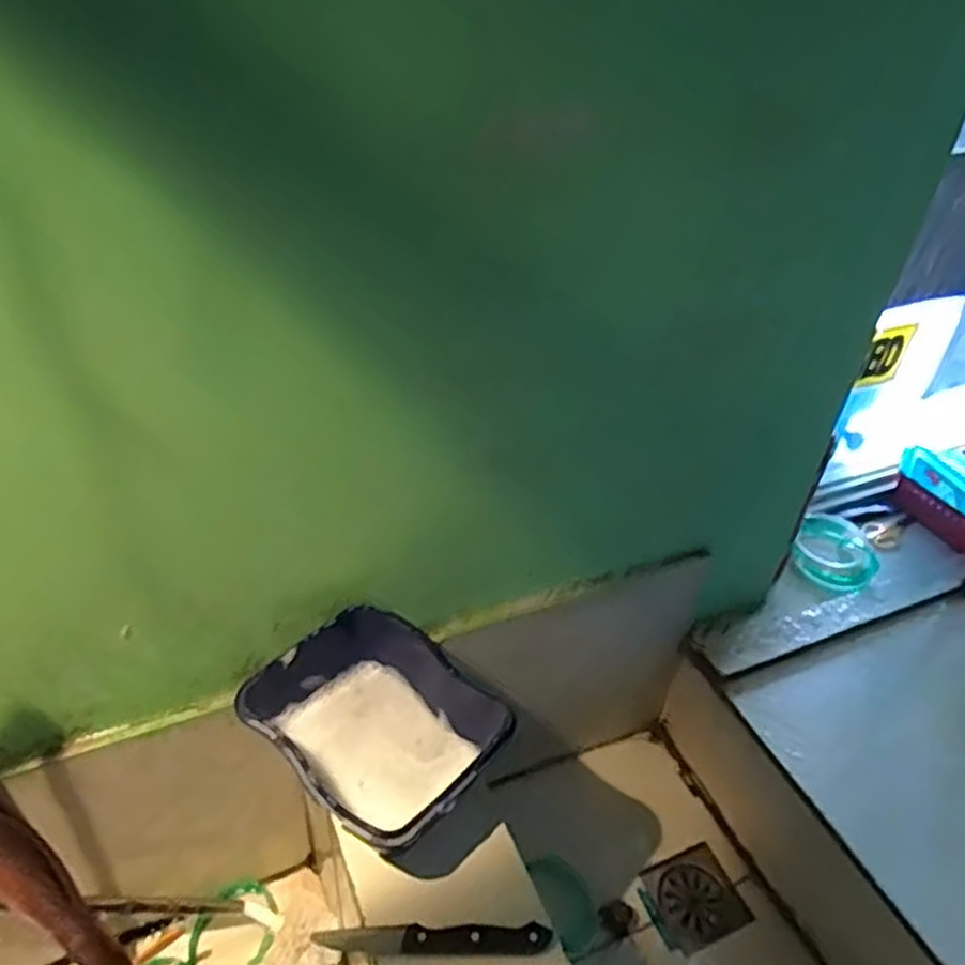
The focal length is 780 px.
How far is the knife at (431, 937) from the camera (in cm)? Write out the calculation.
Edges: (315, 943), (553, 939)
True span across the line of sight ≈ 18.0 cm
Span in the image = √((553 − 315)² + (943 − 939)²) = 238 px
Depth = focal length × true span ÷ span in the image = 780 × 18.0 ÷ 238 = 59.0 cm
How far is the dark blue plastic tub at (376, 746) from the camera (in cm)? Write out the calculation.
Edges: (295, 644), (460, 800)
True span across the line of sight ≈ 19.5 cm
Span in the image = √((460 − 295)² + (800 − 644)²) = 227 px
Depth = focal length × true span ÷ span in the image = 780 × 19.5 ÷ 227 = 67.0 cm
